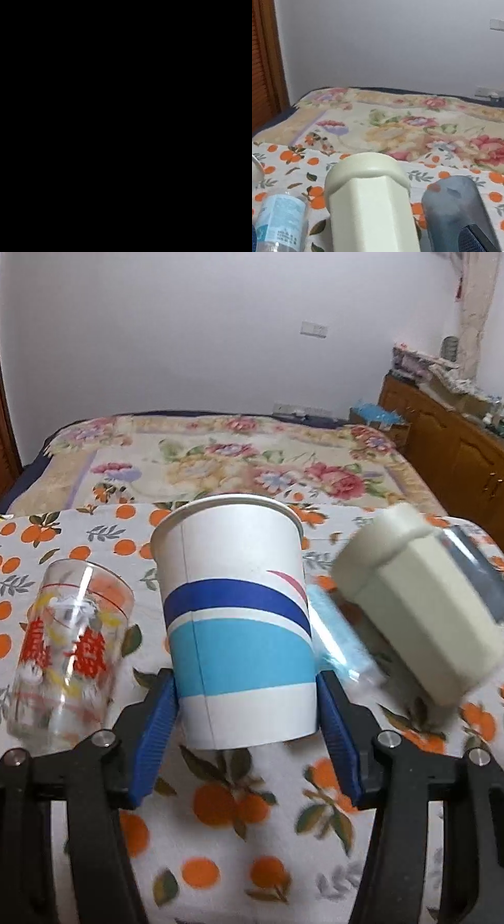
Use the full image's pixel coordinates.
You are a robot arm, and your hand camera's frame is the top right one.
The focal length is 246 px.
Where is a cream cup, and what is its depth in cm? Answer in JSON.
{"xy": [376, 236], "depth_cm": 17.7}
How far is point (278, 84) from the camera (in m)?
1.35
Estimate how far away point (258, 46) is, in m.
1.12
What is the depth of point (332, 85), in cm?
225.2
